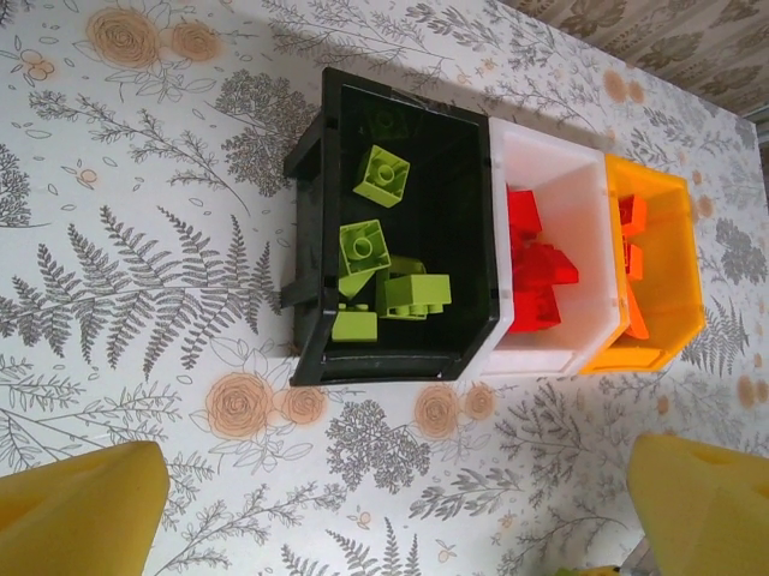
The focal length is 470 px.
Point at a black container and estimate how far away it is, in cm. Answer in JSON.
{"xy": [441, 222], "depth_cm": 34.8}
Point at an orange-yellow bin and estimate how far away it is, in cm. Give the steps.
Location: (668, 293)
Edges: (640, 370), (662, 173)
Apparent size = √((662 - 640)² + (370 - 173)²) = 198 px
Physical size ≈ 18.1 cm
Depth = focal length · physical size / apparent size = 470 · 18.1 / 198 = 43.0 cm
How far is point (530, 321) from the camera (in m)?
0.37
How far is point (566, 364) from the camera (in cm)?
37.5
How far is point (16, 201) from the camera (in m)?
0.25
